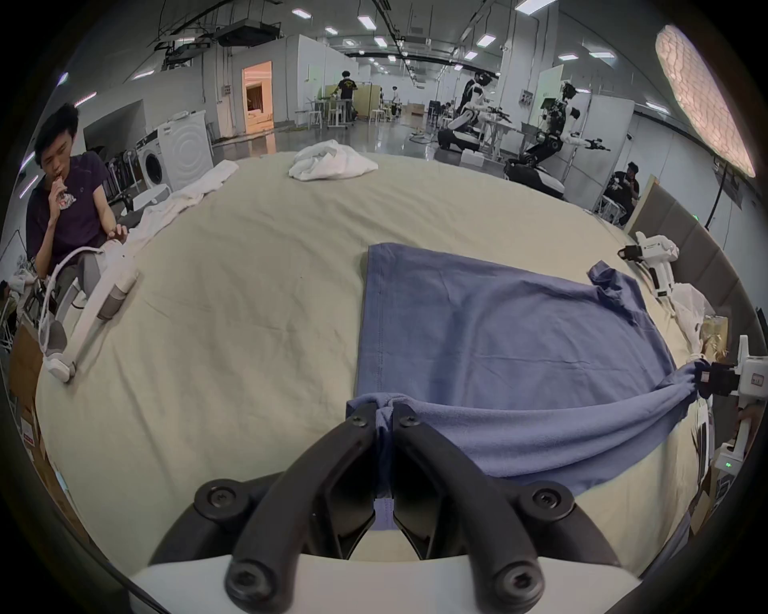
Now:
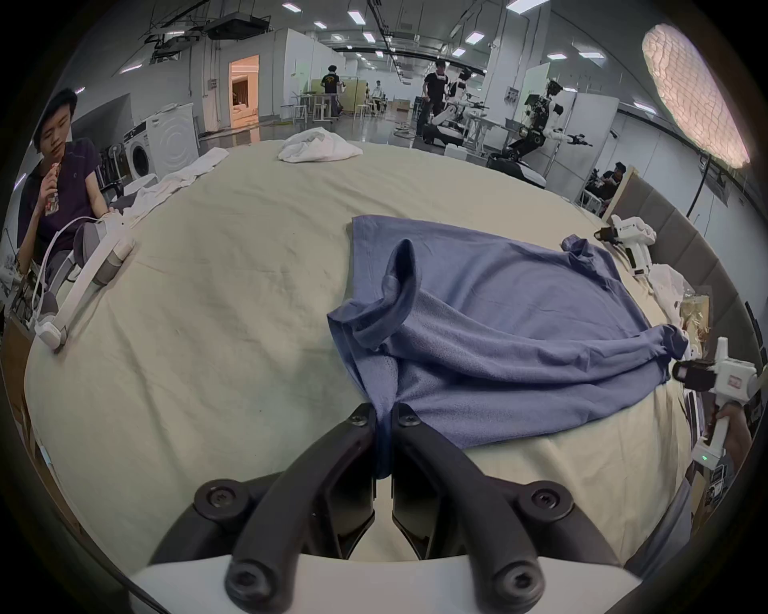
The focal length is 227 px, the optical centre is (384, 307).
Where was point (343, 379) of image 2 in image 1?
hidden
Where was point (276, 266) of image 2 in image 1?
[280, 322]
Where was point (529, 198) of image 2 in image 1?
[553, 219]
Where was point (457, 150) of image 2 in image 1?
[474, 156]
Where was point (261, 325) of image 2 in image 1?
[265, 396]
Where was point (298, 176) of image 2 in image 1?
[306, 199]
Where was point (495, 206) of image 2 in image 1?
[519, 231]
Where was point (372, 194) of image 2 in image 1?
[387, 222]
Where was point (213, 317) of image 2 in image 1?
[215, 380]
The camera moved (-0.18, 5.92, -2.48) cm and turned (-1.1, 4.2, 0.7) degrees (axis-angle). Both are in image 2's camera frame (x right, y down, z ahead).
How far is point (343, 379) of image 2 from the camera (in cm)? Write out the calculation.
Match in image 1: hidden, so can't triangulate
Depth ≈ 17.1 cm
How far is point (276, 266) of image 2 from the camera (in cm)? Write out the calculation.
Match in image 1: (280, 322)
Lens distortion: too large to triangulate
Depth ≈ 23.6 cm
